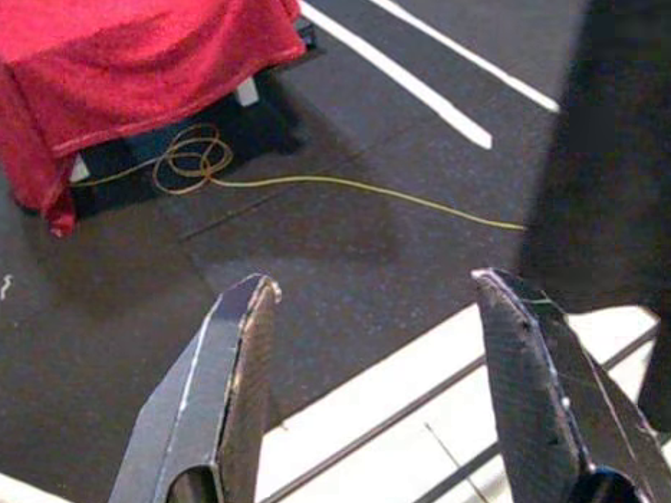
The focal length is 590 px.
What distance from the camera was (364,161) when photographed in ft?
3.826

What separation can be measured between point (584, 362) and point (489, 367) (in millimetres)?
24

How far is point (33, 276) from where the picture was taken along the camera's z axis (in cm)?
107.5

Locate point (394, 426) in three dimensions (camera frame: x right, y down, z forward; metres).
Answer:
(0.084, 0.248, 0.844)

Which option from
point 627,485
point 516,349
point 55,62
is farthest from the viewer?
point 55,62

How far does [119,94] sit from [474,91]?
73.2 cm

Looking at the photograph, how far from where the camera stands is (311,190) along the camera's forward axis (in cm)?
113.4

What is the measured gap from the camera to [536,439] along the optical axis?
8.0 cm

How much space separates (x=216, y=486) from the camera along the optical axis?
0.070 meters

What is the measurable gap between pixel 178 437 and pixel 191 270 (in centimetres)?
100.3

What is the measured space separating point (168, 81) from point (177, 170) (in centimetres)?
27.1

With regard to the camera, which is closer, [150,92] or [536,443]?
[536,443]

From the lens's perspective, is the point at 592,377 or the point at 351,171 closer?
the point at 592,377

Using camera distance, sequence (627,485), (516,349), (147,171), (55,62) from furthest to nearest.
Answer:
(147,171)
(55,62)
(516,349)
(627,485)

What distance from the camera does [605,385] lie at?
0.076 m

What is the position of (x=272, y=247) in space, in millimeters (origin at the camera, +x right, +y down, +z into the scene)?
(-114, -8, 1059)

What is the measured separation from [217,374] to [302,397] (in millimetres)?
821

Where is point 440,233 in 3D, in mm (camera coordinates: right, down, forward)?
(187, -33, 1035)

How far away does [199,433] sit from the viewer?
0.236 feet

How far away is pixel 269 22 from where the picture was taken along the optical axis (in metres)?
0.951

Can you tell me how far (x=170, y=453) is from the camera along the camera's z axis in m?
0.070

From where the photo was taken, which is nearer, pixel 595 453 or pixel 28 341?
pixel 595 453

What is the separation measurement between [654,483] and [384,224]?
100.2 centimetres
